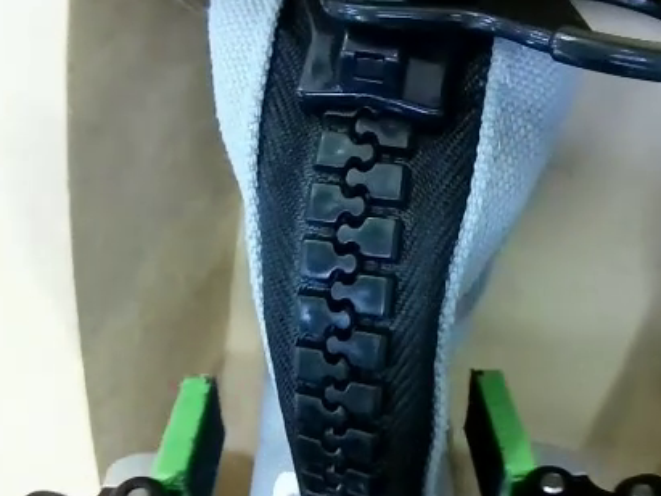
What's the depth to the grey pencil case at [353, 229]?
(A) 44 mm
(B) 86 mm
(C) 169 mm
B
How far does the camera sit from pixel [504, 174]?
(A) 46 mm
(B) 25 mm
(C) 86 mm
C
Taking 90 mm as the threshold, is pixel [528, 430] beyond it from the camera?
(A) No
(B) Yes
B
Tell me how far into the scene pixel [188, 132] sits, measured from the camera.
(A) 745 mm
(B) 1626 mm
(C) 156 mm
(D) 341 mm
C
Give me the depth of pixel [623, 157].
(A) 224 mm
(B) 155 mm
(C) 325 mm
(D) 471 mm
B
When you look at this picture and think about how far things are from the camera, which would you say is nearer, pixel [81, 376] or pixel [205, 226]?
(A) pixel [205, 226]
(B) pixel [81, 376]
B
